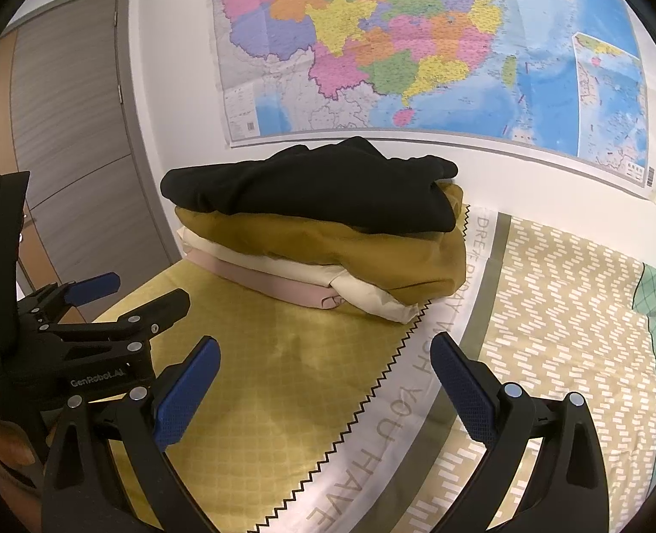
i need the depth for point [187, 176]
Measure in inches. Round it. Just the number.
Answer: 15
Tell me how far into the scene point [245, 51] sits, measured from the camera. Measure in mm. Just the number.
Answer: 478
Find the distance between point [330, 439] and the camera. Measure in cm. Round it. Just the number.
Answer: 18
